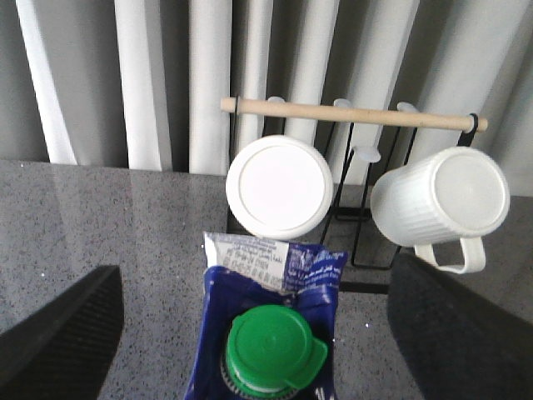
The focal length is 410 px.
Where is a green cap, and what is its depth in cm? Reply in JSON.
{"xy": [274, 345], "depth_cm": 14.4}
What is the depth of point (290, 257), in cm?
18.0
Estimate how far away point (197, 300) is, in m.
0.395
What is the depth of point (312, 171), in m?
0.322
